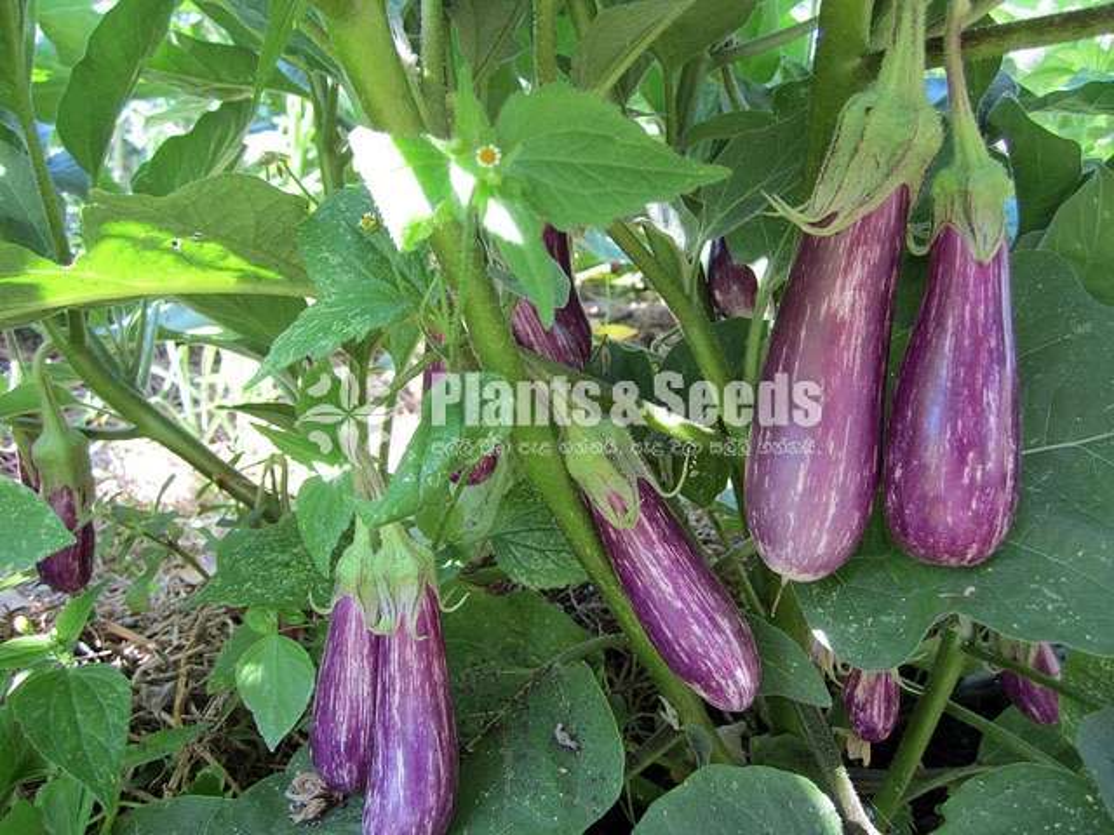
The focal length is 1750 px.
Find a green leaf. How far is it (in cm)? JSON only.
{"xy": [589, 159], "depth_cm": 46.7}
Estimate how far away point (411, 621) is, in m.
0.60
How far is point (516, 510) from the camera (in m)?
0.70
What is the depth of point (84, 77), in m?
0.73
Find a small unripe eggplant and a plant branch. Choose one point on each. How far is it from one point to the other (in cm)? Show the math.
Small unripe eggplant: at (850, 388), depth ≈ 56.5 cm
Plant branch: at (152, 416), depth ≈ 78.1 cm
Offset across the image ≈ 27.5 cm
Depth offset = 78.1 − 56.5 = 21.6 cm
Distance = √(offset across the image² + depth offset²) = √(27.5² + 21.6²) = 35.0 cm
